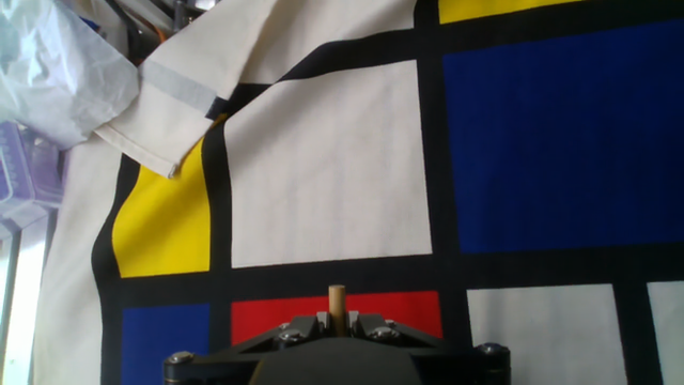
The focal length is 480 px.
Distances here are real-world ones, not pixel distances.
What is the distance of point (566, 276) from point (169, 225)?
31.2 cm

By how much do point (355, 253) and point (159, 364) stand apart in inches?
7.35

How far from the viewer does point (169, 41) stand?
405 mm

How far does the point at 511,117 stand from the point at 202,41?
0.255 metres

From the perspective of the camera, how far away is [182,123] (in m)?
0.406

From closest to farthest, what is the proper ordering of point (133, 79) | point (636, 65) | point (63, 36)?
point (636, 65), point (63, 36), point (133, 79)

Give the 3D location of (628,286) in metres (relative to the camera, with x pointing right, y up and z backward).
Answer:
(0.191, -0.066, -0.327)

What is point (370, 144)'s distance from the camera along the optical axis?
1.270ft

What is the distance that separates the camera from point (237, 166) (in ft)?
1.324

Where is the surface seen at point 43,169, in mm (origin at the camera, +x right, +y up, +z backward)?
(-265, 16, -426)

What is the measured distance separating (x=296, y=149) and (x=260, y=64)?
80mm

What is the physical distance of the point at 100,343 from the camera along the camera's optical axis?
1.348ft

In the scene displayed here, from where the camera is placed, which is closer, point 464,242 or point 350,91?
point 464,242

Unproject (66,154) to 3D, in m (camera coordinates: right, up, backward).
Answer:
(-0.253, 0.030, -0.440)

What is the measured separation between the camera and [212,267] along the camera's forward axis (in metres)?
0.401

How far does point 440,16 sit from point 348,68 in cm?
8.4

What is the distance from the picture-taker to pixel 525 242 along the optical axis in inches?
13.68

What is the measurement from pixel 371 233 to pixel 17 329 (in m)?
0.335

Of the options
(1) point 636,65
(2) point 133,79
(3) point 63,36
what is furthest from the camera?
(2) point 133,79

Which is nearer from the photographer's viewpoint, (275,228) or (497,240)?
(497,240)

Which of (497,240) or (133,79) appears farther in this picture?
(133,79)

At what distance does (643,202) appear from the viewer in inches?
13.12

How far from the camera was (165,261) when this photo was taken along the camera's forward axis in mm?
408
